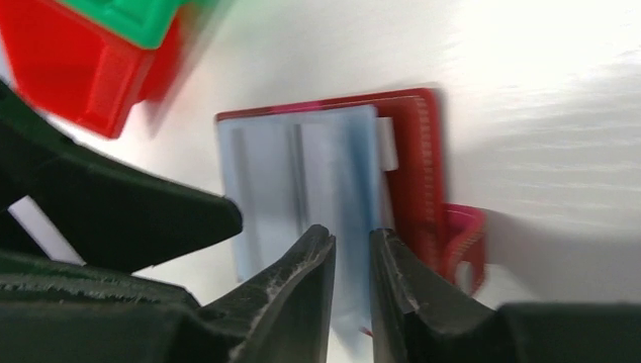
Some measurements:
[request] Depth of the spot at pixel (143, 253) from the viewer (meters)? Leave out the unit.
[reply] 0.201
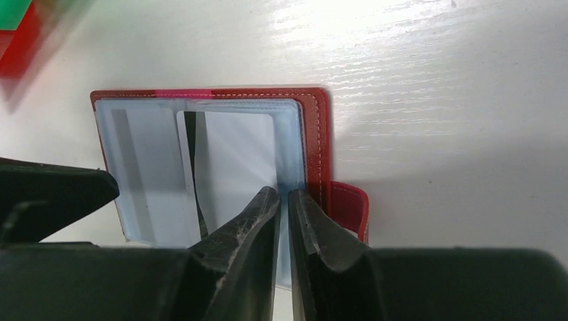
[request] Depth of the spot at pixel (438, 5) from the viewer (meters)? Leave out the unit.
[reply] 0.108
